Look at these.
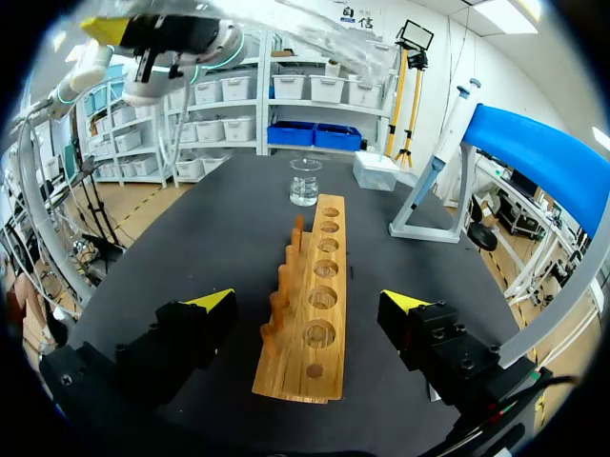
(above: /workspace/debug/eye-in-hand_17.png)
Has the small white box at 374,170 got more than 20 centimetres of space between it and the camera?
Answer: Yes.
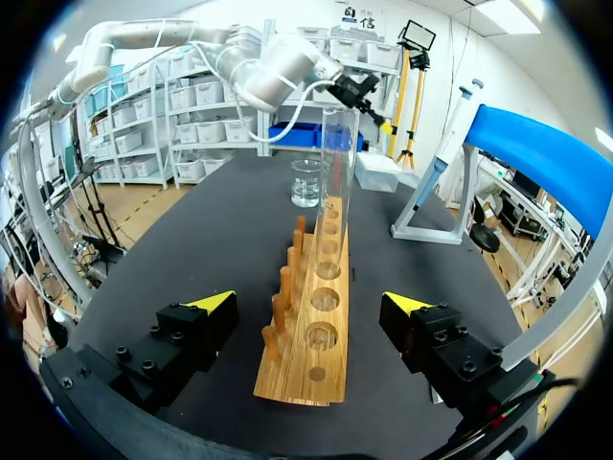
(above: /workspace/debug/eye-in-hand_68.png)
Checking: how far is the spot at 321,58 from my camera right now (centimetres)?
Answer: 35.1 centimetres.
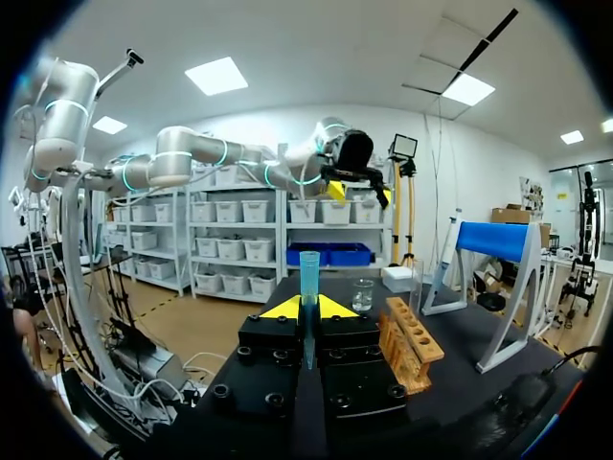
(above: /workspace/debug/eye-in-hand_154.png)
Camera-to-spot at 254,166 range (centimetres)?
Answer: 77.2 centimetres.
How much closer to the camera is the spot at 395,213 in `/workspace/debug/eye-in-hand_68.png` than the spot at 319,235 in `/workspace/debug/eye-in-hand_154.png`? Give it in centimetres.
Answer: 213.3 centimetres.
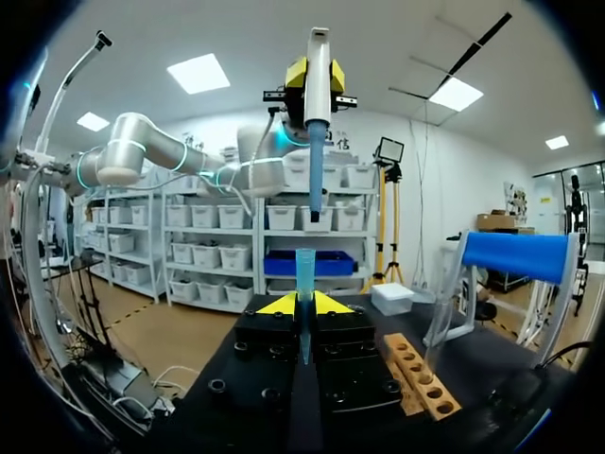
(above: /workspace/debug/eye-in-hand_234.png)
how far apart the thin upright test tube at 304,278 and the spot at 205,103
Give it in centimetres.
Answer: 299.2 centimetres.
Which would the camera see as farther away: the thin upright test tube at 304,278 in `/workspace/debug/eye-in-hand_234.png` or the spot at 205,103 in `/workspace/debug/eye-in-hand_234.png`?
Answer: The spot at 205,103 in `/workspace/debug/eye-in-hand_234.png`.
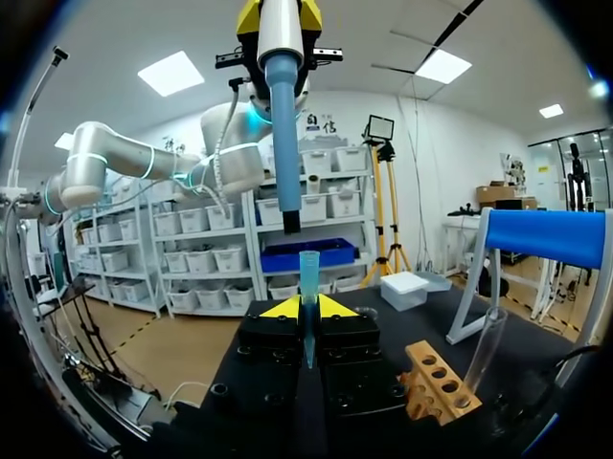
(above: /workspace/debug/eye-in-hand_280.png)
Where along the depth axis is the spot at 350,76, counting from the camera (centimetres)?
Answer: 193.2 centimetres.
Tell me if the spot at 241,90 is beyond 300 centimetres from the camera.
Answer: No.
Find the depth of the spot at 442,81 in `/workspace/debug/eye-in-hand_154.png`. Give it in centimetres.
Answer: 154.3 centimetres.
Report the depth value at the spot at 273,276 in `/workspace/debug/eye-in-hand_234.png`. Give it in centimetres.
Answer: 183.9 centimetres.
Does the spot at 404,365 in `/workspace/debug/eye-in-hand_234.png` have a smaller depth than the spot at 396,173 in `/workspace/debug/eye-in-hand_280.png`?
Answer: Yes.
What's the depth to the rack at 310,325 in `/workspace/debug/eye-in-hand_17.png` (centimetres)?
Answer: 12.4 centimetres.
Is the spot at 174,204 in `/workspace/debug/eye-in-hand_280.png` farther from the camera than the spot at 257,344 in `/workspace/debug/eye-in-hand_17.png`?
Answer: Yes.
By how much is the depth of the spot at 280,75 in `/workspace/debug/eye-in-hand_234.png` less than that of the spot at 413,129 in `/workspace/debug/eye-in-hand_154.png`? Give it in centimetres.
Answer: 65.1 centimetres.
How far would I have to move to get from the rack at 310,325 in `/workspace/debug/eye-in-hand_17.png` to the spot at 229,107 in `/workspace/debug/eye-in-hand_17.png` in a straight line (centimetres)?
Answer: 252.9 centimetres.
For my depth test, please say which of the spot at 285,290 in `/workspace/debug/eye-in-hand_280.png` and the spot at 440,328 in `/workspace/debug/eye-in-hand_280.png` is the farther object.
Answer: The spot at 285,290 in `/workspace/debug/eye-in-hand_280.png`.
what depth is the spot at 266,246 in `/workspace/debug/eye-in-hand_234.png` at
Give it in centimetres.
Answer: 217.6 centimetres.
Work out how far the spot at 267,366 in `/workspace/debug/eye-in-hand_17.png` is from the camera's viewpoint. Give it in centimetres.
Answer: 14.8 centimetres.
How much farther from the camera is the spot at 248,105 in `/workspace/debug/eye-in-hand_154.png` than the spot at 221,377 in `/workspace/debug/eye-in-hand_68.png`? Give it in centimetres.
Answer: 233.9 centimetres.
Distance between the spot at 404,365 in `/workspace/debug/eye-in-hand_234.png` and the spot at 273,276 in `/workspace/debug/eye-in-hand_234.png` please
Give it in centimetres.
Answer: 173.0 centimetres.
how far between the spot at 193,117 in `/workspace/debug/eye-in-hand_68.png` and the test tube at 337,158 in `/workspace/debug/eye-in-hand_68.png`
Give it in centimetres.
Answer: 281.1 centimetres.
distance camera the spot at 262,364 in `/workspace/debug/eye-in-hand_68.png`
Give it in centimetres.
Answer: 15.0 centimetres.
